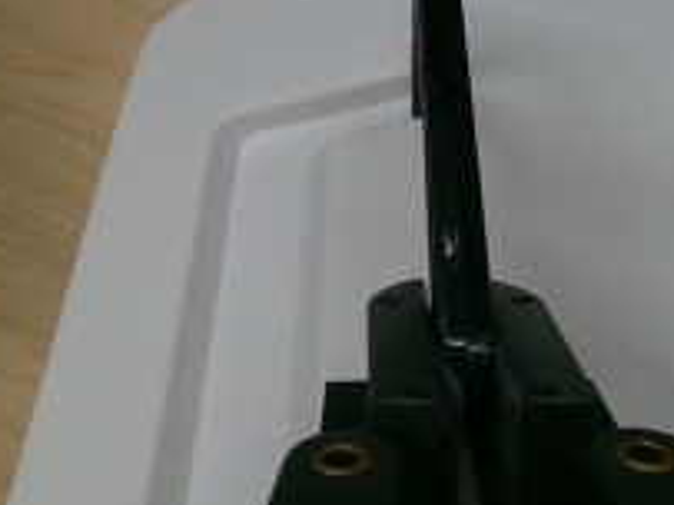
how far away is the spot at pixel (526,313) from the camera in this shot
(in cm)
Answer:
I'd estimate 8.9 centimeters.
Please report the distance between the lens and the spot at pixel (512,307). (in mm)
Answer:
The depth is 91 millimeters.
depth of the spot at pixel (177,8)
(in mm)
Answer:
That's 275 millimeters.
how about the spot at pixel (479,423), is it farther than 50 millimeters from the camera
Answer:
Yes
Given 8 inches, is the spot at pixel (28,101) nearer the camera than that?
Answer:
No
